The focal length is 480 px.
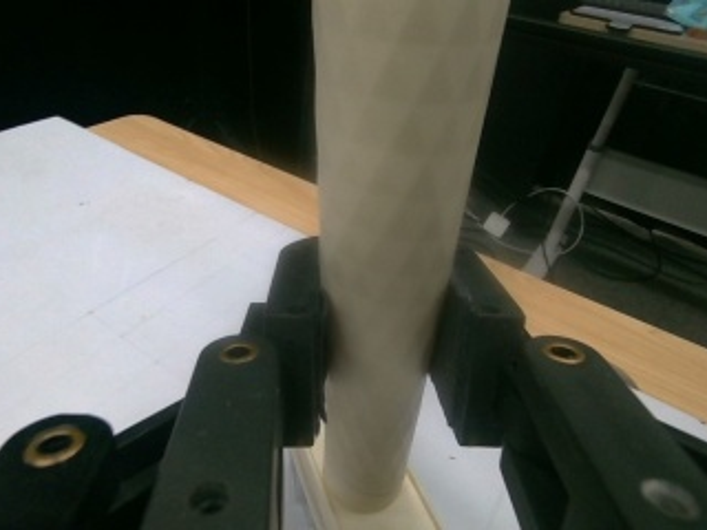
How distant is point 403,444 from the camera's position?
4.47 inches

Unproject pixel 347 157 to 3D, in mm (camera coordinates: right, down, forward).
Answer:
(-1, -15, 68)

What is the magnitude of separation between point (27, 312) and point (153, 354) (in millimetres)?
84

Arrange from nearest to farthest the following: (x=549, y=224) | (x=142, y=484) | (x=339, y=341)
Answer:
(x=142, y=484) → (x=339, y=341) → (x=549, y=224)

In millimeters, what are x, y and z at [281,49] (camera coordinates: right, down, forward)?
(-202, -604, 1334)

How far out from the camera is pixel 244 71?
1.286 m

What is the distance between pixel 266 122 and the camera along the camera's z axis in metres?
1.436

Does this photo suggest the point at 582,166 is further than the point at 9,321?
Yes

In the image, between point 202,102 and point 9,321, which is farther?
point 202,102

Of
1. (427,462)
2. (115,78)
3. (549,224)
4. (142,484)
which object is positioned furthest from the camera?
(549,224)

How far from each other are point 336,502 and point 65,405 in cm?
16.3

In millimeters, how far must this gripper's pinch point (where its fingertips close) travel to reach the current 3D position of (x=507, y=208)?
1652

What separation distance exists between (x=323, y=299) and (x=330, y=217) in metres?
0.017

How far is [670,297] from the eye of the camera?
4.936 feet

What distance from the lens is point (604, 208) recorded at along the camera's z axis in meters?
1.707

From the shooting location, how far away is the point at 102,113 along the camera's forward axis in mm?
1008

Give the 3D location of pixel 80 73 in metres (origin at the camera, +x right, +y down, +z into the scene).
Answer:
(-0.542, -0.380, 0.927)

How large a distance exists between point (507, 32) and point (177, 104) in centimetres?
76.9

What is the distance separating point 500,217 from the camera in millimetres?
1634

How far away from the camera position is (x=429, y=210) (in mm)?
72

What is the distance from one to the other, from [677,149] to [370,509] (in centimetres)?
149.5

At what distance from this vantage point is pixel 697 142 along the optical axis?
50.08 inches

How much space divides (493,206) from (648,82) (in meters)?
0.586

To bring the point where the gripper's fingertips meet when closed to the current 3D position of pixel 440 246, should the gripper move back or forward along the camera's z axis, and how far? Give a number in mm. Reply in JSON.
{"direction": "back", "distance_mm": 36}

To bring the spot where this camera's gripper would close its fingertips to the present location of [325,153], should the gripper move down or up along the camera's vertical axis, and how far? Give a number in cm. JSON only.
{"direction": "up", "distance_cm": 2.3}

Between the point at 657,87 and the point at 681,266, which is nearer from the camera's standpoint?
the point at 657,87

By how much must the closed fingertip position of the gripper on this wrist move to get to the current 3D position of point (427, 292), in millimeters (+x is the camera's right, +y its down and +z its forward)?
(8, -2, -31)
